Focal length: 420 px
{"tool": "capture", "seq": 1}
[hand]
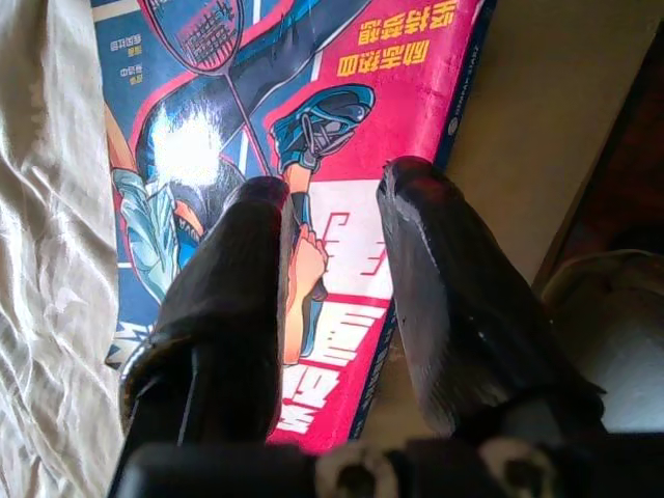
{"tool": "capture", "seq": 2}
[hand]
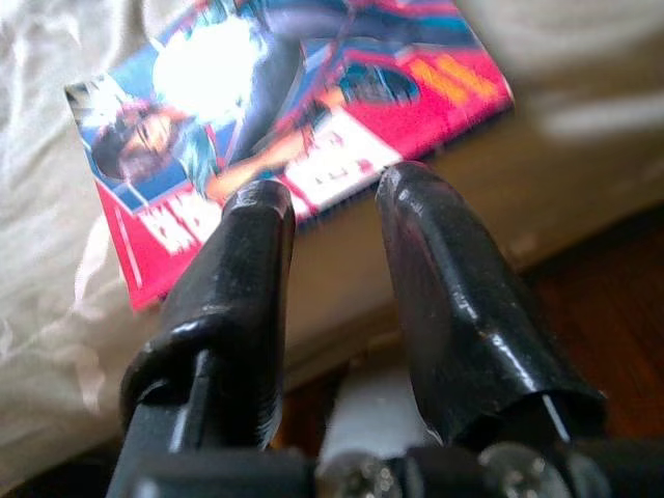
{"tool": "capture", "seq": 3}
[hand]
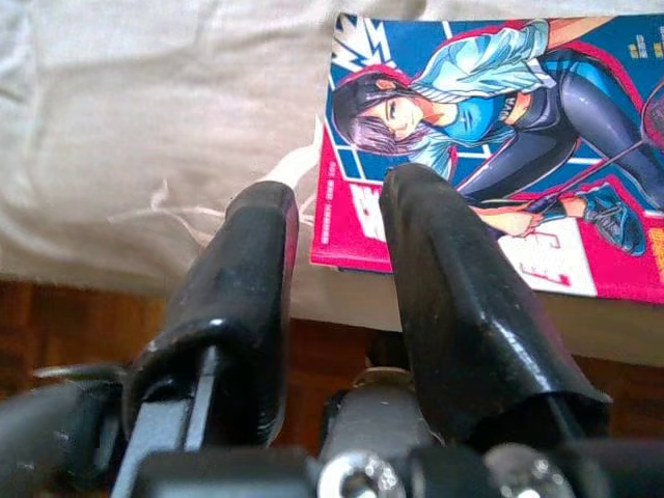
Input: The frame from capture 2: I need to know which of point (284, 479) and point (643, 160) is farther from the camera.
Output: point (643, 160)
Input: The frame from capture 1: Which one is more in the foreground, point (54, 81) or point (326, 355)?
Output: point (326, 355)
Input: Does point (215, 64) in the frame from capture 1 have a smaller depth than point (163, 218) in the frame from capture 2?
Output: Yes
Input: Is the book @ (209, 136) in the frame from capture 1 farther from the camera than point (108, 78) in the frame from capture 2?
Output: No
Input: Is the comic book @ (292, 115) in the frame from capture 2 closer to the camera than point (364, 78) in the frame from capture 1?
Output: No
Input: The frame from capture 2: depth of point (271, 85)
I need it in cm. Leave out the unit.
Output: 20.5
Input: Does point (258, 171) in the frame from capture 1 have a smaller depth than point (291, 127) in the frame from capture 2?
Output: Yes
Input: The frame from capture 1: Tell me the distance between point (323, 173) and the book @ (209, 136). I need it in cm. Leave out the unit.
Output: 5.1
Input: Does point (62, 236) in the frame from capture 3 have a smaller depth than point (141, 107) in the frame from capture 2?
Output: No
